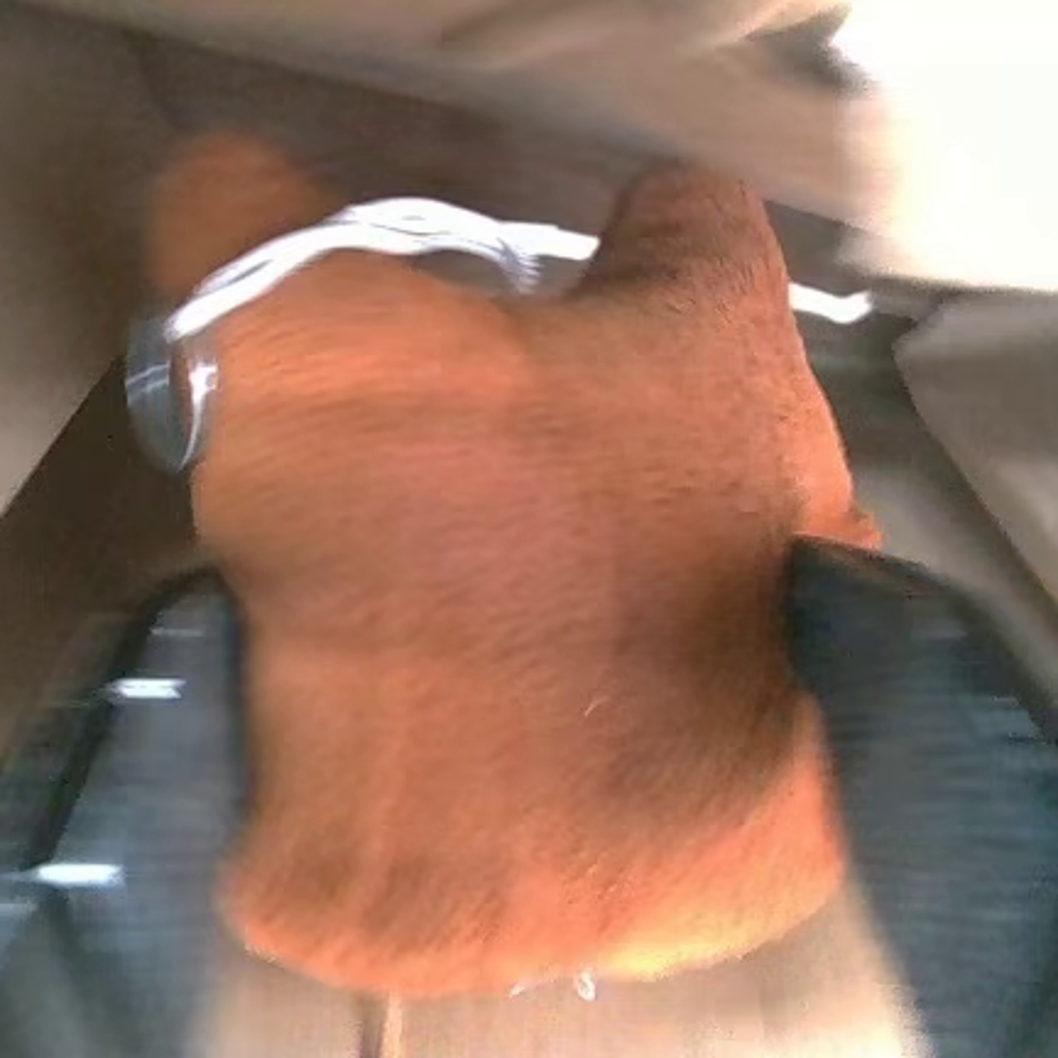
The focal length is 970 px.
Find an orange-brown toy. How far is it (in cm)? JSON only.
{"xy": [498, 522], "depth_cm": 9.4}
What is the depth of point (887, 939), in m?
0.084
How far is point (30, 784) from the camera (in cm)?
6.6
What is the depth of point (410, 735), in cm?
9.2
